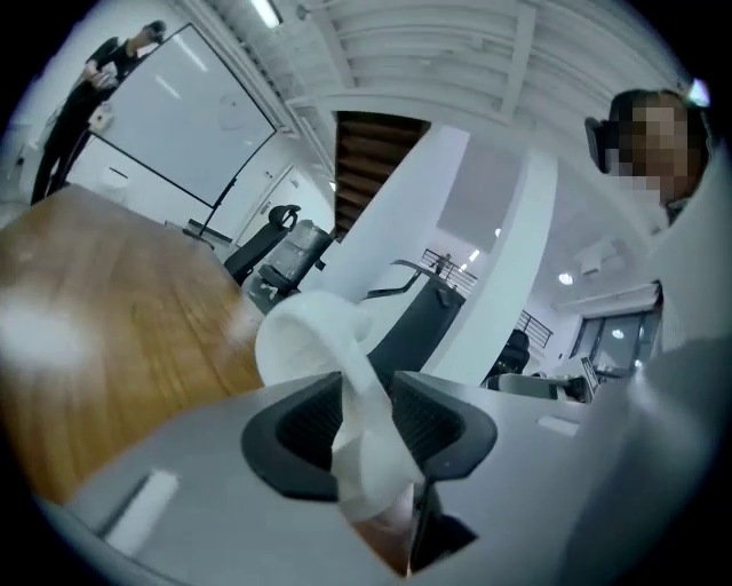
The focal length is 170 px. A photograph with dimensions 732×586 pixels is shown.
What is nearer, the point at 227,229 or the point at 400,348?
the point at 400,348

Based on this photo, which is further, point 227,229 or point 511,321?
point 227,229

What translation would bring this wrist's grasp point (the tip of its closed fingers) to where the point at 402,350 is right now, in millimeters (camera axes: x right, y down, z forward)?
(235, 355, 1013)

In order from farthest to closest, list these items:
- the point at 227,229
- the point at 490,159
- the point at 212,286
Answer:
the point at 227,229 → the point at 490,159 → the point at 212,286

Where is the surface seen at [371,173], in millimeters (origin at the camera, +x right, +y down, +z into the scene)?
(69, -1653, 2159)

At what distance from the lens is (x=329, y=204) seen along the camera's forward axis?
14.633 ft

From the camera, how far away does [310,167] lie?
339.8 cm

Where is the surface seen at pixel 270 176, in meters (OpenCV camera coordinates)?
(-1.887, -2.250, 2.790)

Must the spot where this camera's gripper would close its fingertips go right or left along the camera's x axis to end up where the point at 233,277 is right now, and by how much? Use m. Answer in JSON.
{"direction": "left", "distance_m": 0.658}

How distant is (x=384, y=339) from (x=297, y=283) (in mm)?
1420

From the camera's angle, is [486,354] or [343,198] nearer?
[486,354]

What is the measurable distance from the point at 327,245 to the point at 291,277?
2.197 feet

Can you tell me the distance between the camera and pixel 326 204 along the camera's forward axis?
4.466m

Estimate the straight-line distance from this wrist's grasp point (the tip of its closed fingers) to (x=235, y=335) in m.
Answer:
0.331

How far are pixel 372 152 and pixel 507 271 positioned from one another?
2.298 m

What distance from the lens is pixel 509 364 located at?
1.196 meters

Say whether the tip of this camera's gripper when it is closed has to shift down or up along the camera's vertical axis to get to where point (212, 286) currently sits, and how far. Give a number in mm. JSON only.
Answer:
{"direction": "up", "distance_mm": 64}

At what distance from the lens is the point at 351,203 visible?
8.767 ft

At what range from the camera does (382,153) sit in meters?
1.909

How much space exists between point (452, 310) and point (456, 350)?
49.1 cm

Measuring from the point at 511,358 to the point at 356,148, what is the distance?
122.62 inches

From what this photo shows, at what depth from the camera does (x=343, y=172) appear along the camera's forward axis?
2.456m

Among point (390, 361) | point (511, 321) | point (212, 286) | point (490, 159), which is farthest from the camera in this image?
point (490, 159)

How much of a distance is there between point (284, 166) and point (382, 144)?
7.316 feet

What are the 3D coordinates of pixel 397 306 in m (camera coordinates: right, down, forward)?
(0.225, 0.112, 1.229)

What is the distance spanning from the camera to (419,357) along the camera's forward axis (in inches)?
42.57

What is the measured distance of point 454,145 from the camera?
1.690 metres
